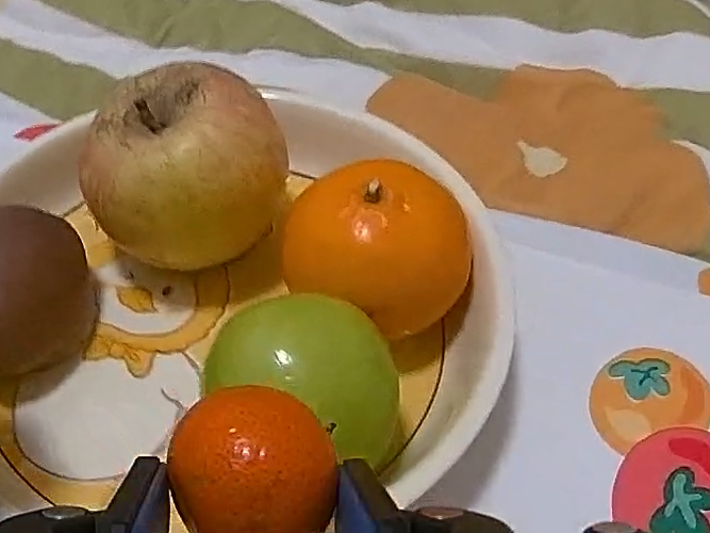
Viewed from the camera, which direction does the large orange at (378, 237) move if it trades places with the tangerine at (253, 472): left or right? left
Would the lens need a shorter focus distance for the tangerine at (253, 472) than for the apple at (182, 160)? yes
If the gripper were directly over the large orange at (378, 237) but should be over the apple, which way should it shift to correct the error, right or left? left
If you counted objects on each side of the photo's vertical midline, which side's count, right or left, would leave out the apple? right
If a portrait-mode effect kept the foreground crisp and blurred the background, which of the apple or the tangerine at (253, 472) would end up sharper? the tangerine
